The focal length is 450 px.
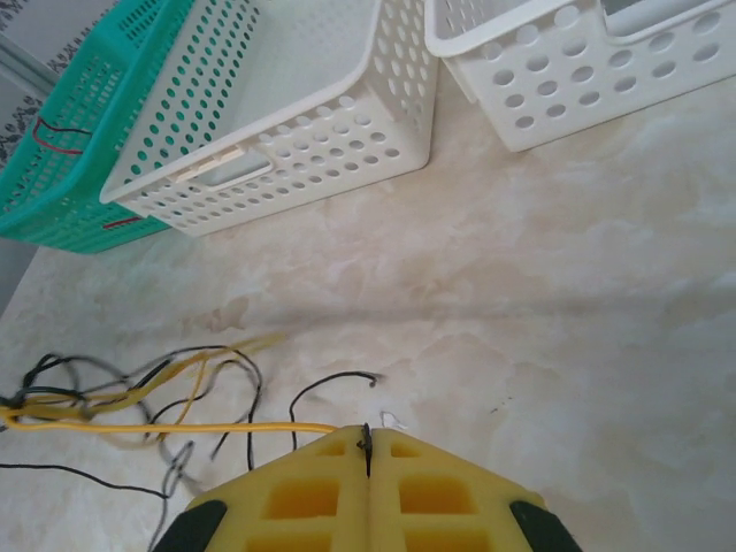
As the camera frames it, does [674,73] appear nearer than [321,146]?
Yes

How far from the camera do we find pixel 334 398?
24.0 centimetres

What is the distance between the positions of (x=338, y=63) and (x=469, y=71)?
233 mm

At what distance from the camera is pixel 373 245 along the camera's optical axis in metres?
0.274

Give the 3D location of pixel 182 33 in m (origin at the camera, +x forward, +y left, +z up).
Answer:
(0.423, 0.176, 0.233)

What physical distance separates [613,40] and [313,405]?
21.7 cm

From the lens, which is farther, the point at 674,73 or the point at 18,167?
the point at 18,167

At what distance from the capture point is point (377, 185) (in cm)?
29.5

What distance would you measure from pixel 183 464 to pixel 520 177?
26.4 centimetres

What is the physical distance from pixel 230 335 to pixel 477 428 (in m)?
0.190

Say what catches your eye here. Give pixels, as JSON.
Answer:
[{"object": "orange strand", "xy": [173, 427]}]

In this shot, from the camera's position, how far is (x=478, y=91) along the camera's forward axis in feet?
0.664

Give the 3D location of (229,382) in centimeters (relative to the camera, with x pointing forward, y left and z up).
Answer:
(29.3, 9.0, -6.6)

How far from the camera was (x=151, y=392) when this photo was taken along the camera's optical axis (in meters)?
0.338

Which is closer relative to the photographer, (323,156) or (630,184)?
(630,184)

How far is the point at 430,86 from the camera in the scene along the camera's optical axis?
11.30 inches

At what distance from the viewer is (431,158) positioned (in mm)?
279

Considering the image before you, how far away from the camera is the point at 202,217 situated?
1.186 ft
